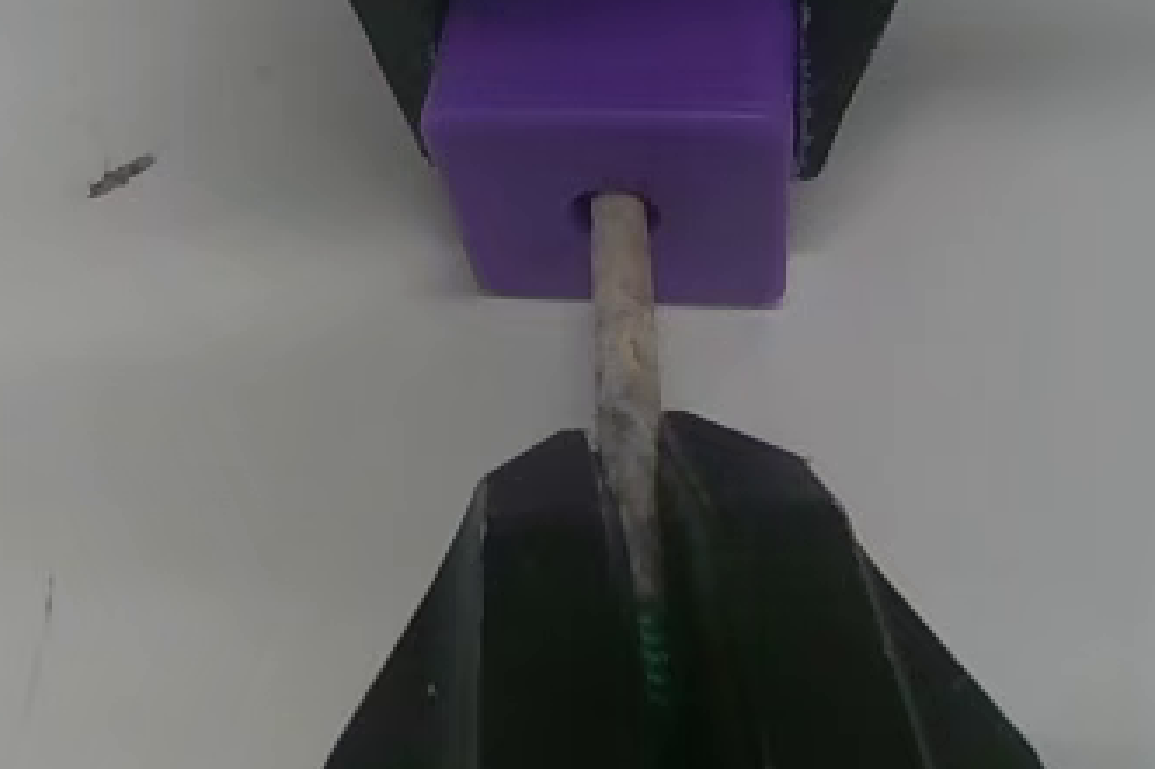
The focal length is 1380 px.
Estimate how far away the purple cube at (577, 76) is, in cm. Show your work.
True size ≈ 2.8 cm
Edges: (434, 73), (795, 82)
Size in pixels = √((795 - 434)² + (82 - 73)²) = 361 px
Depth = focal length · true size / size in pixels = 1380 · 2.8 / 361 = 10.7 cm
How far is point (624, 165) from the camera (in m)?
0.106
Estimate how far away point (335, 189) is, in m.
0.135
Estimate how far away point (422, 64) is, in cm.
11.1
